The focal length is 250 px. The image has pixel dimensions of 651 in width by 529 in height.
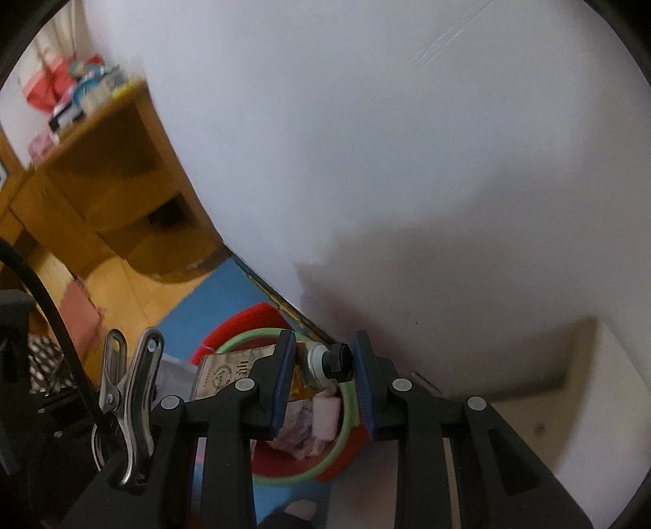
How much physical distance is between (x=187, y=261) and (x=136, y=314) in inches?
16.40

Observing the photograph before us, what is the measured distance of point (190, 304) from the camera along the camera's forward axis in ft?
3.12

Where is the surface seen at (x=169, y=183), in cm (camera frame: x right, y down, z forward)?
(-52.1, -29.6, 67.5)

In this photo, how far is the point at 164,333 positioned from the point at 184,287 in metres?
0.23

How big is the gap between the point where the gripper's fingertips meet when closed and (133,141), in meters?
1.08

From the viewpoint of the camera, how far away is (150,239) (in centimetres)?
99.7

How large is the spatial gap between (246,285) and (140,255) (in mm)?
589

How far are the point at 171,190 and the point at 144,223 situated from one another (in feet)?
1.47

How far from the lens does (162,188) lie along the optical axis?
67.1cm

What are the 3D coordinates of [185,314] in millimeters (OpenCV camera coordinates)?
(-592, 177, 929)

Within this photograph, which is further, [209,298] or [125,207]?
[209,298]

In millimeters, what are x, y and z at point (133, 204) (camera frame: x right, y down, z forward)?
(-666, -235, 654)

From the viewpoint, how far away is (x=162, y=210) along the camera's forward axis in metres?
0.97

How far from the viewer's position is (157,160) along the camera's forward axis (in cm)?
76.2

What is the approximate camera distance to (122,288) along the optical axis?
101.5 centimetres

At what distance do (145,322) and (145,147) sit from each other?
2.522 feet

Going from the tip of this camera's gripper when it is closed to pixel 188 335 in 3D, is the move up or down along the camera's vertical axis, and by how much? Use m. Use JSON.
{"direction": "down", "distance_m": 0.218}

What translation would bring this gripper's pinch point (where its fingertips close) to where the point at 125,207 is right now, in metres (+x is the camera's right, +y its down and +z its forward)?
(-0.709, -0.266, 0.524)

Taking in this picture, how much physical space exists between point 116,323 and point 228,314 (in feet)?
2.26

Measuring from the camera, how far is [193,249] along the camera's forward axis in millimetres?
958

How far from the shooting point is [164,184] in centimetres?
67.9

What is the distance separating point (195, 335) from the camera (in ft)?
2.90
